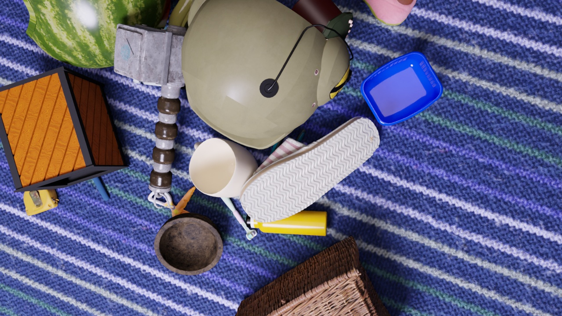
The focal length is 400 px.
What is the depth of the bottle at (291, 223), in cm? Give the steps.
Edge pixels: (246, 220), (326, 224)
Real span parallel to the image plane: about 14.4 cm
Span in pixels = sqrt((326 - 246)^2 + (224 - 220)^2) = 80 px
Depth = focal length * real span / span in pixels = 400 * 14.4 / 80 = 72.0 cm
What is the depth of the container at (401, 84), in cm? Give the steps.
Edge pixels: (369, 107), (433, 70)
Real span parallel to the image plane: about 12.4 cm
Span in pixels = sqrt((433 - 369)^2 + (107 - 70)^2) = 74 px
Depth = focal length * real span / span in pixels = 400 * 12.4 / 74 = 67.0 cm
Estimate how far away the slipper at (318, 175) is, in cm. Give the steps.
Edge pixels: (244, 211), (379, 136)
Real span parallel to the image plane: about 26.6 cm
Span in pixels = sqrt((379 - 244)^2 + (211 - 136)^2) = 154 px
Depth = focal length * real span / span in pixels = 400 * 26.6 / 154 = 69.1 cm
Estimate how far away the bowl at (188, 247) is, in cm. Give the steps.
Edge pixels: (154, 243), (222, 243)
Real span parallel to the image plane: about 12.6 cm
Span in pixels = 222 - 154 = 68 px
Depth = focal length * real span / span in pixels = 400 * 12.6 / 68 = 74.1 cm
